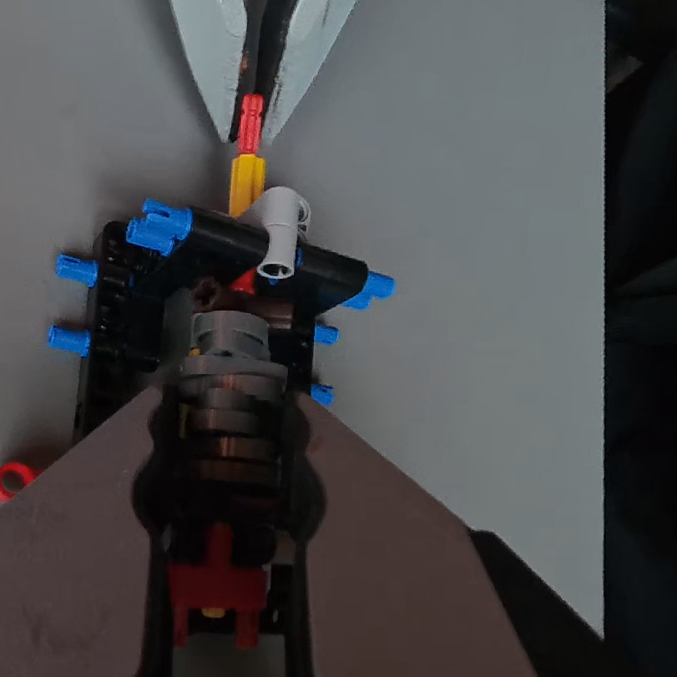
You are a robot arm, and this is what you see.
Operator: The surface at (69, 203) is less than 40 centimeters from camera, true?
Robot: Yep
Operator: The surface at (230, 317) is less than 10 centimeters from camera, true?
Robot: Nope
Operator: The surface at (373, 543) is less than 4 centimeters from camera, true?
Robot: Nope
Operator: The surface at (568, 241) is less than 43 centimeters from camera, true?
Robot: Yep
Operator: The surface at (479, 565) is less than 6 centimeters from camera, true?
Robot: Nope
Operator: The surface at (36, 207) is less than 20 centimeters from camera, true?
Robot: Yep
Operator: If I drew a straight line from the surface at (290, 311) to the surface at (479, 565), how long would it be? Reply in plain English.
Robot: roughly 7.3 centimeters
